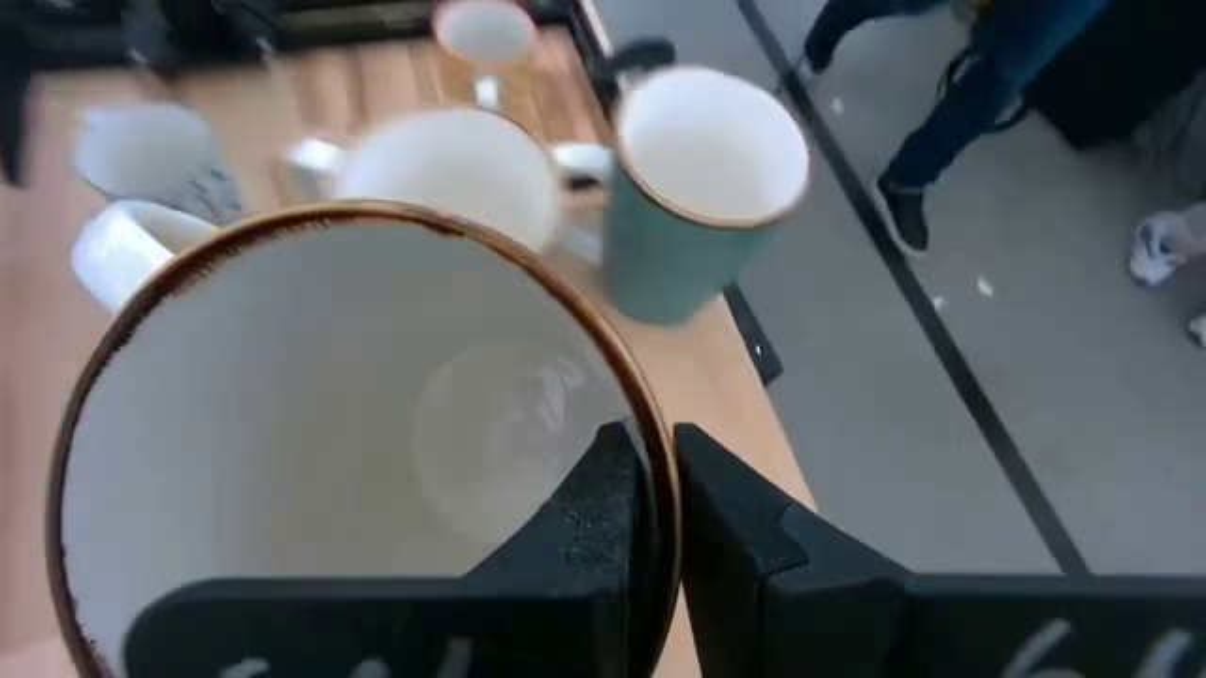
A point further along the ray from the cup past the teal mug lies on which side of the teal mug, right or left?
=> Right
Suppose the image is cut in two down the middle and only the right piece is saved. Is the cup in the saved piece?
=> No
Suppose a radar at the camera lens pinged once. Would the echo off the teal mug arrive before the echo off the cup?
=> Yes
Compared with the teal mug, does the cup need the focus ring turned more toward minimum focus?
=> No
